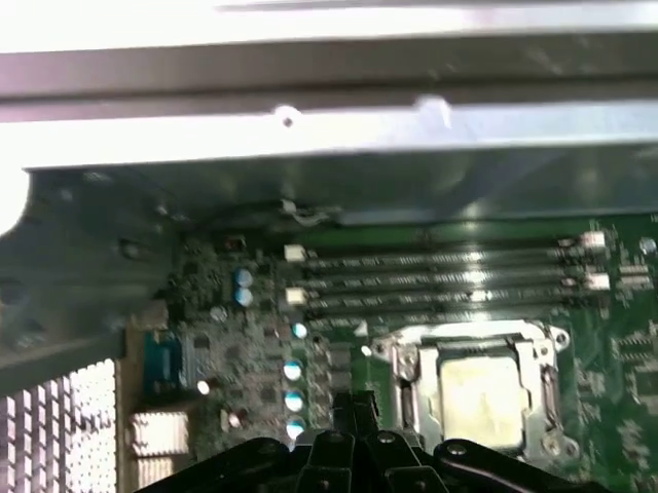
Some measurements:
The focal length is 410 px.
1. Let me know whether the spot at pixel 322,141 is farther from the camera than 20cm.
Nope.
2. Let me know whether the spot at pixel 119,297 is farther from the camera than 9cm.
Yep.
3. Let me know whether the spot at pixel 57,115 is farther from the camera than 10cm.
Nope.
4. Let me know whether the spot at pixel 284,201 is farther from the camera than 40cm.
Nope.
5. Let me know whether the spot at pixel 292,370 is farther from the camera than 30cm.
Nope.
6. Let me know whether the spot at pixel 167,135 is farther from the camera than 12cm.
Nope.
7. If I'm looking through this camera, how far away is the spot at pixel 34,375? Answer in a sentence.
The camera sees the spot at pixel 34,375 at a depth of 12.2cm.
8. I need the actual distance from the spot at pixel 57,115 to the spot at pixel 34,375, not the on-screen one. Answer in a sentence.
distance from the spot at pixel 57,115 to the spot at pixel 34,375 is roughly 9.5cm
